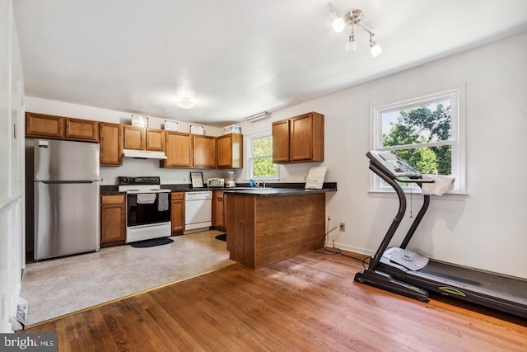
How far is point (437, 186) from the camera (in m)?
2.47
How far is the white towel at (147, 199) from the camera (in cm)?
435.9
